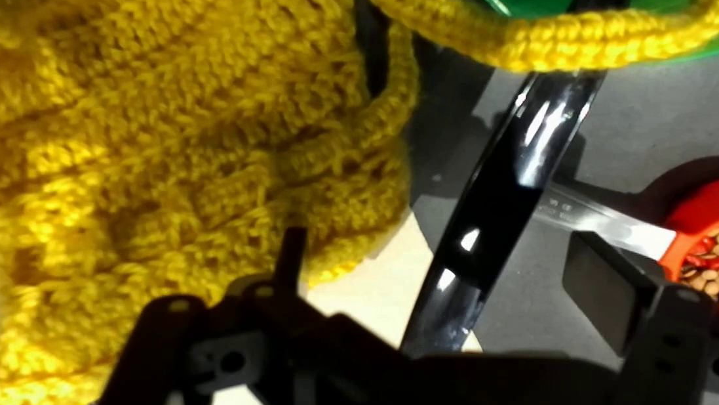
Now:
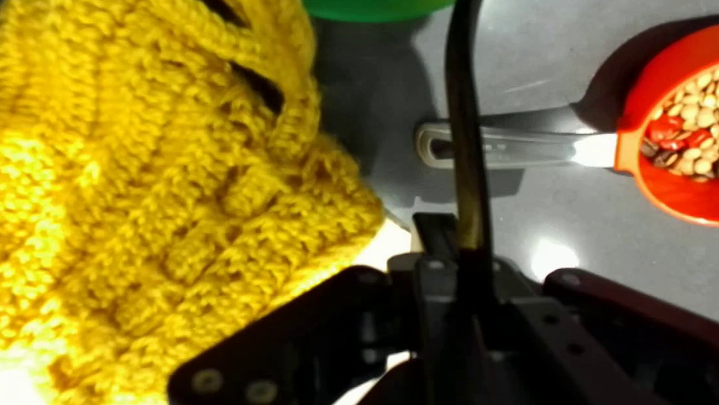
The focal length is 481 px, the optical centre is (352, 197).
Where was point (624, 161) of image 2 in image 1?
[670, 258]
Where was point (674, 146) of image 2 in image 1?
[697, 263]
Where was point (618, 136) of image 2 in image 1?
[676, 234]
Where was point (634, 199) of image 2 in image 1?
hidden
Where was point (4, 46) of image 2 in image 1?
out of view
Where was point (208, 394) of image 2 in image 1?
on the gripper
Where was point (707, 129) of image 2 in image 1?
out of view
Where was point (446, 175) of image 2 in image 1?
hidden
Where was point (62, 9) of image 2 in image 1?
out of view
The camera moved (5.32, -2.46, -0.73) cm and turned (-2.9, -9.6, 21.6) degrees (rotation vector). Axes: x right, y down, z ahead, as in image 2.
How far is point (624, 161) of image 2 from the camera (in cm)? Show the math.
Match in image 1: (670, 258)
Lens distortion: small
With the camera's turn undone = (670, 258) rotated by (2.9, 9.6, -21.6) degrees = (796, 86)
Parallax in x = 796 - 624 = 172 px
Pixels from centre = 796 - 352 = 444 px
Depth = (focal length × move right - pixels from centre × move ahead) / parallax = (481 × 5.32 - 444 × (-0.73)) / 172 = (2558.92 - (-324.12)) / 172 = 2883.04 / 172 = 16.8 cm
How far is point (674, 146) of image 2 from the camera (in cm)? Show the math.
Match in image 1: (697, 263)
Lens distortion: small
With the camera's turn undone = (697, 263) rotated by (2.9, 9.6, -21.6) degrees = (832, 79)
Parallax in x = 832 - 674 = 158 px
Pixels from centre = 832 - 352 = 480 px
Depth = (focal length × move right - pixels from centre × move ahead) / parallax = (481 × 5.32 - 480 × (-0.73)) / 158 = (2558.92 - (-350.4)) / 158 = 2909.32 / 158 = 18.4 cm
